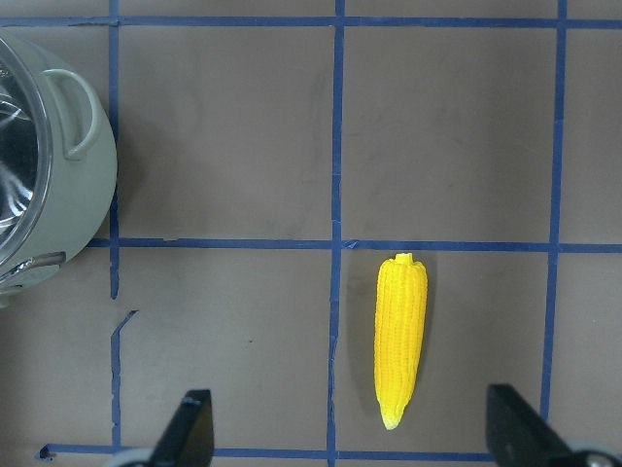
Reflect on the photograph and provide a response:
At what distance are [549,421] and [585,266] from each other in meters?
0.179

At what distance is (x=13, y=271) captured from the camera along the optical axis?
0.383 metres

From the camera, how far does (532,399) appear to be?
19.75 inches

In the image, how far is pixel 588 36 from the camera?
0.475m

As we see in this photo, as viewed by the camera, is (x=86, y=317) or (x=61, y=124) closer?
(x=61, y=124)

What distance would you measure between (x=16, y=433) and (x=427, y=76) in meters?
0.608

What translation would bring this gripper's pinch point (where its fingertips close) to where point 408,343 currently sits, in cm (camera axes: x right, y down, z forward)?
(8.5, 5.2, 29.5)

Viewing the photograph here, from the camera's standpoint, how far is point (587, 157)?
1.587ft

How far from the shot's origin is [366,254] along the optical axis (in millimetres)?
494

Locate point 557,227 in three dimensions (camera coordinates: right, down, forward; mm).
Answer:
(266, -9, 489)

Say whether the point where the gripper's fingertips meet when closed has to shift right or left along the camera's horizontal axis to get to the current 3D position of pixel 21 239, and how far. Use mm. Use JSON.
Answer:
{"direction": "left", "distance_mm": 246}

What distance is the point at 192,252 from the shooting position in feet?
1.629

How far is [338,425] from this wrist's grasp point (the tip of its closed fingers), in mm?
380

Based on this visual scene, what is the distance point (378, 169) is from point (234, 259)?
185 mm

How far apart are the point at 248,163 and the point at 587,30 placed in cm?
38.7

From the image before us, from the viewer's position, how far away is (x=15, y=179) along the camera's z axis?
447 millimetres

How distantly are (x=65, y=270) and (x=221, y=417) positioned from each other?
0.782 ft

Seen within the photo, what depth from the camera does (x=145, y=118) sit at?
48.7cm

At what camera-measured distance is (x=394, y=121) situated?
0.484 m

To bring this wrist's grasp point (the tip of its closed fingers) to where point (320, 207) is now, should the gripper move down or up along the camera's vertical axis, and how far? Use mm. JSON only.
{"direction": "up", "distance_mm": 88}

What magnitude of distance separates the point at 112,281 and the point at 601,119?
559mm

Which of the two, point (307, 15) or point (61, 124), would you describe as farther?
point (307, 15)

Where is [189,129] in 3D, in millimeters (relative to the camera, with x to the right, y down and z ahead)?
(-133, -114, 488)

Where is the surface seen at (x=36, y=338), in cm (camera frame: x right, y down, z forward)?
(-31.0, 11.5, 50.5)
